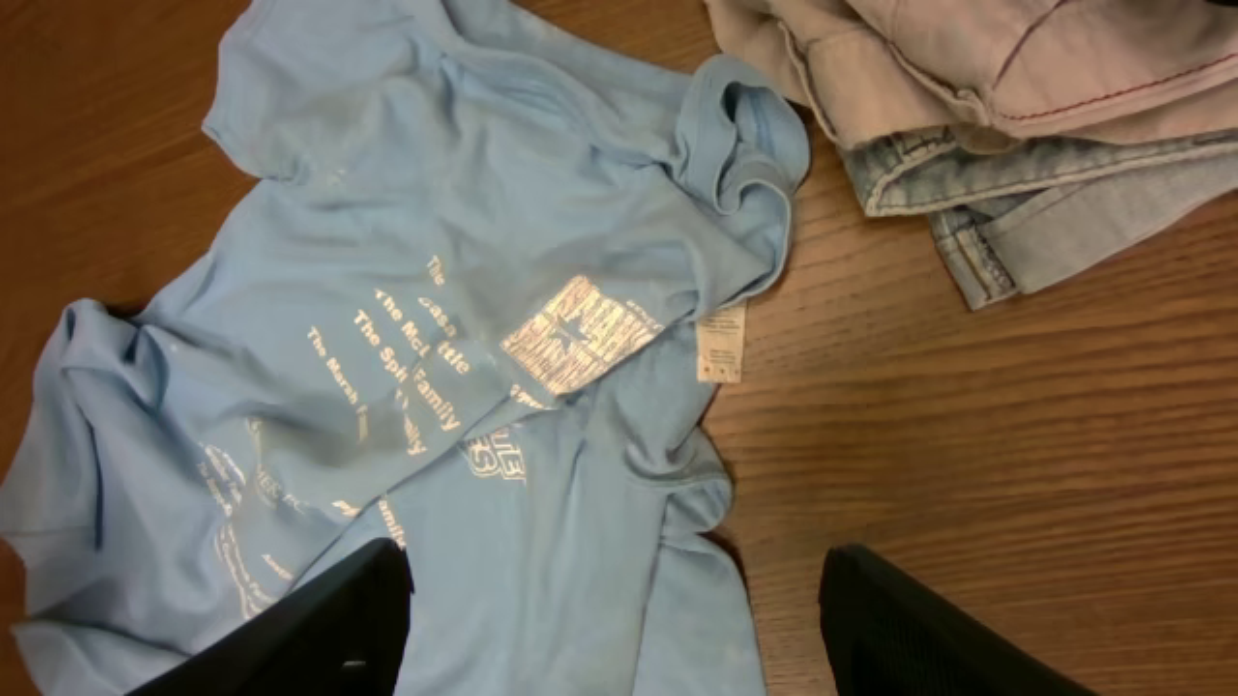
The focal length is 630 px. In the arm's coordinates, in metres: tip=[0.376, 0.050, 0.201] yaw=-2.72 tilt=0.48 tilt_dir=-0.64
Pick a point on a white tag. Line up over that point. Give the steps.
White tag: pixel (720, 329)
Where the gripper would land: (725, 415)
Offset right in the picture ≈ -0.002 m
Offset up in the picture ≈ 0.040 m
Picture right, in the arm's axes = (cos(yaw), sin(yaw)) = (cos(-2.72), sin(-2.72)) = (-0.912, -0.409)
Picture up, in the arm's axes = (-sin(yaw), cos(yaw)) = (0.409, -0.912)
Move = offset right * picture right + offset up * picture up = -0.002 * (-0.912, -0.409) + 0.040 * (0.409, -0.912) = (0.018, -0.036) m
Goal = tip + move = (0.376, 0.050) + (0.018, -0.036) = (0.394, 0.014) m
Distance to move = sqrt(0.018^2 + (-0.036)^2) = 0.040 m
Lined up before moving (within 0.02 m)? 0.040 >= 0.02, so no
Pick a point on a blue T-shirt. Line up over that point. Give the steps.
Blue T-shirt: pixel (407, 374)
Where the gripper would land: (725, 415)
Offset right in the picture ≈ -0.172 m
Offset up in the picture ≈ 0.017 m
Picture right, in the arm's axes = (cos(yaw), sin(yaw)) = (cos(-2.72), sin(-2.72)) = (-0.912, -0.409)
Picture up, in the arm's axes = (-sin(yaw), cos(yaw)) = (0.409, -0.912)
Move = offset right * picture right + offset up * picture up = -0.172 * (-0.912, -0.409) + 0.017 * (0.409, -0.912) = (0.164, 0.055) m
Goal = tip + move = (0.376, 0.050) + (0.164, 0.055) = (0.540, 0.105) m
Distance to move = sqrt(0.164^2 + 0.055^2) = 0.173 m
Lined up before moving (within 0.02 m)? 0.173 >= 0.02, so no
